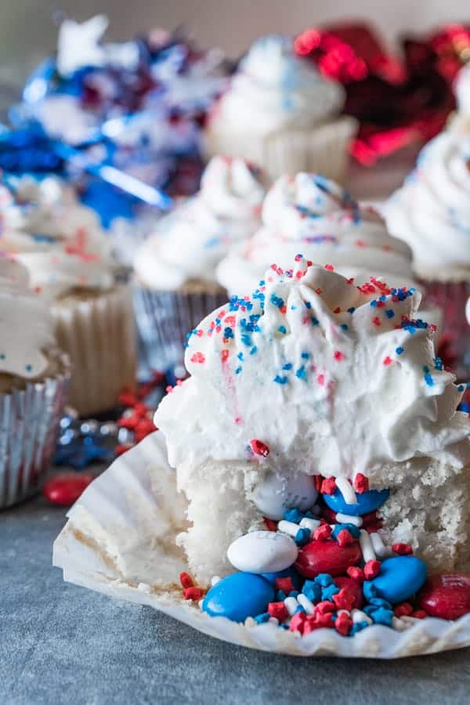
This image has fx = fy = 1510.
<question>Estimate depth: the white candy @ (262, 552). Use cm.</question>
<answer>It's about 33.2 centimeters away.</answer>
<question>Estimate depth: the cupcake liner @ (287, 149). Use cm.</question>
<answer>It's about 58.2 centimeters away.</answer>
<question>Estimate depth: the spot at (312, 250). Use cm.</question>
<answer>It's about 42.4 centimeters away.</answer>
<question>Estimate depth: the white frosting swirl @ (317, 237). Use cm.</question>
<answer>It's about 42.7 centimeters away.</answer>
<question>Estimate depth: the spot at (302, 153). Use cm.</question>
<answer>It's about 58.3 centimeters away.</answer>
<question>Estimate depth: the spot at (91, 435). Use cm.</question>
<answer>It's about 44.2 centimeters away.</answer>
